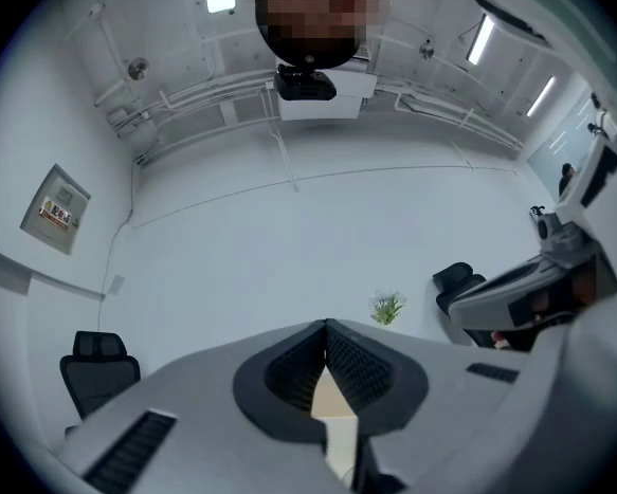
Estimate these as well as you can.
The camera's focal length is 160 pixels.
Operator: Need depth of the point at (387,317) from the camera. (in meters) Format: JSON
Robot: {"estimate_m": 0.588}
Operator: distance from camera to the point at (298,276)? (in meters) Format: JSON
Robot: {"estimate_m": 0.960}
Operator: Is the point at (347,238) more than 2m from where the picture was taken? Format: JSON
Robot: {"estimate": false}
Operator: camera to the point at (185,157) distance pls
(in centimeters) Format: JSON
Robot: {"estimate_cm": 136.8}
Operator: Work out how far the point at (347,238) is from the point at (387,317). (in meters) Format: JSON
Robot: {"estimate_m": 0.590}
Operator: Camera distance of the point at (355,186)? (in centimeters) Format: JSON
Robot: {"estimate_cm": 122.4}
